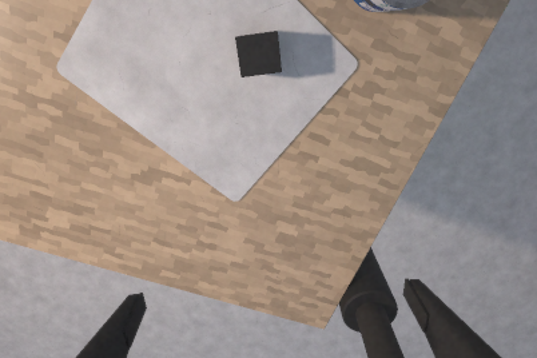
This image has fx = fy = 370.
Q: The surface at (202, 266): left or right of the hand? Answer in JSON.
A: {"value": "left"}
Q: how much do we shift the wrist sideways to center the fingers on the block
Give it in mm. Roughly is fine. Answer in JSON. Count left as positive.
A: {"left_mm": 7}
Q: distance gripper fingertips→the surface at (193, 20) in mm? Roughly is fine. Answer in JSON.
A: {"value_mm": 386}
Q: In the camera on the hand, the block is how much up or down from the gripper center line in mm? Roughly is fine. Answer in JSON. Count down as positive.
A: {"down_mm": -76}
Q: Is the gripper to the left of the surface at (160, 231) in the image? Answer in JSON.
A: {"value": false}
